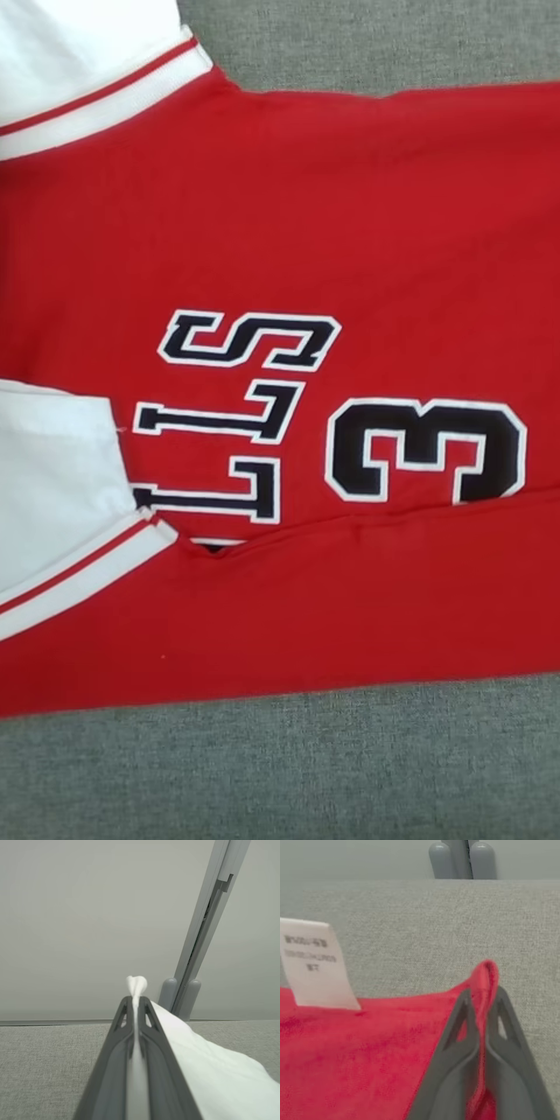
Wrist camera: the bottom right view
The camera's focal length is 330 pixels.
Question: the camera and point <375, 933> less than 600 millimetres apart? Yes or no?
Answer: Yes.

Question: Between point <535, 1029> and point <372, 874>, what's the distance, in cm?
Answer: 55 centimetres.

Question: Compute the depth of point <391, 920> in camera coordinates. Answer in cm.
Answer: 25 centimetres.

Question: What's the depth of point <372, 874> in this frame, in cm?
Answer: 63 centimetres.

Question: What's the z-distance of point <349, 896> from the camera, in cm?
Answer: 29 centimetres.

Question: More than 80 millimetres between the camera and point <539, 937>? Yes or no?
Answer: Yes.

